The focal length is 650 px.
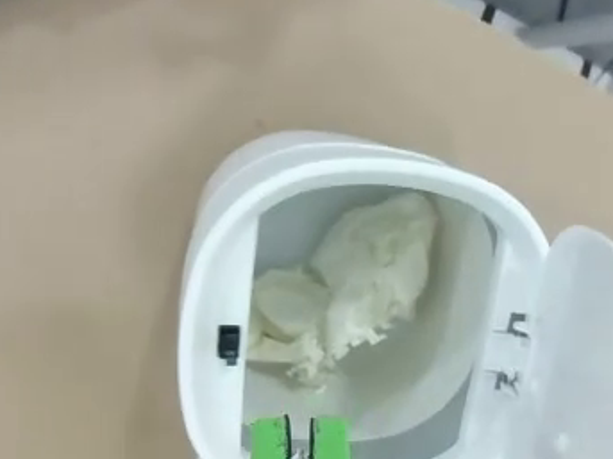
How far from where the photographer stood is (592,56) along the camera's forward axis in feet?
4.064

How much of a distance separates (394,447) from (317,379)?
0.058 m

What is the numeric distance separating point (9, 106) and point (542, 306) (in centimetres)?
26.5

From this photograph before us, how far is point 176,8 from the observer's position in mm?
307

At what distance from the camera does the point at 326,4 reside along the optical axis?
318 millimetres

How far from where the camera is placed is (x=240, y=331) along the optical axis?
0.212 meters

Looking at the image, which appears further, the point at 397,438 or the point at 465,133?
the point at 465,133

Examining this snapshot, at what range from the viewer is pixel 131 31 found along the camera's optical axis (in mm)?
306

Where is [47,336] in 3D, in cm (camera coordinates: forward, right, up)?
(33.0, -14.1, -5.5)

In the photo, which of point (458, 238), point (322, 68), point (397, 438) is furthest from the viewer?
point (322, 68)

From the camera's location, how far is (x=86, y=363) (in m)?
0.336

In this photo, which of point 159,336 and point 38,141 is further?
point 159,336

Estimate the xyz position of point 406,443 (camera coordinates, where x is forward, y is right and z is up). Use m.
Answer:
(0.263, 0.042, -0.091)

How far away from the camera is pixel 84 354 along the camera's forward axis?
33.5 cm

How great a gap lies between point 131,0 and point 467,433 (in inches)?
9.96

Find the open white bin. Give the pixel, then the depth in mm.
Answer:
[217, 402], 213 mm

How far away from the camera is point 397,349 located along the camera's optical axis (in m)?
0.319

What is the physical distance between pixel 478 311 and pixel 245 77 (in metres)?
0.160
